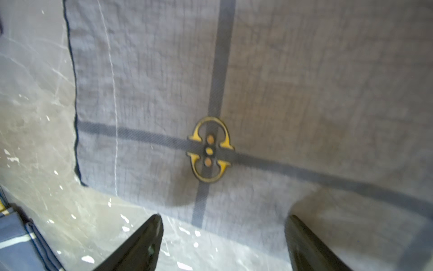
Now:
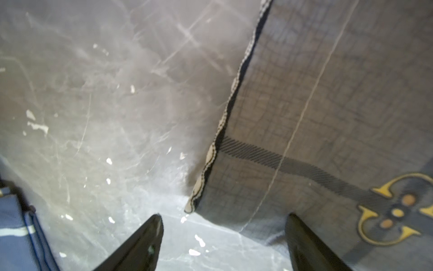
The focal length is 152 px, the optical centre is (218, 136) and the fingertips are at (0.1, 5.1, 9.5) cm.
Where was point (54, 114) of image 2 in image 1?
[17, 148]
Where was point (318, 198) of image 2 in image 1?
[162, 155]
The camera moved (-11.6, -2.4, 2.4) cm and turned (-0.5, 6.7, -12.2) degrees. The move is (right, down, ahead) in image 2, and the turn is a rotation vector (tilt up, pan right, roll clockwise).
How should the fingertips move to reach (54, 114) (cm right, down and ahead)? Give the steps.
In image 1: (17, 148)
Lens distortion: small
With the camera's turn undone = (17, 148) rotated by (0.5, -6.7, 12.2) degrees = (-39, 96)
Shift in x = -39 - 54 = -93 px
Pixels from centre = -39 - 218 = -257 px
Depth = (focal length * move right - pixels from centre * move ahead) / shift = (152 * (-11.6) - (-257) * 2.4) / (-93) = (-1763.2 - (-616.8)) / (-93) = -1146.4 / (-93) = 12.3 cm
Right of the camera: about -13.3 cm
Down from the camera: about -1.6 cm
From the fingertips = (right, down, depth) - fingertips = (-13.3, -1.6, 12.3) - (0.1, 5.1, 9.5) = (-13.4, -6.7, 2.8) cm
Between the fingers? no
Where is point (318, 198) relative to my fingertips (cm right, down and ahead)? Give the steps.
In image 1: (162, 155)
Lens distortion: small
With the camera's turn undone = (162, 155) rotated by (0.5, -6.7, 12.2) degrees = (138, 140)
Shift in x = 138 - 318 = -180 px
Pixels from centre = 138 - 218 = -80 px
Depth = (focal length * move right - pixels from centre * move ahead) / shift = (152 * (-11.6) - (-80) * 2.4) / (-180) = (-1763.2 - (-192)) / (-180) = -1571.2 / (-180) = 8.7 cm
Right of the camera: about 5.7 cm
Down from the camera: about 3.3 cm
From the fingertips = (right, down, depth) - fingertips = (5.7, 3.3, 8.7) - (0.1, 5.1, 9.5) = (5.6, -1.8, -0.8) cm
Between the fingers? no
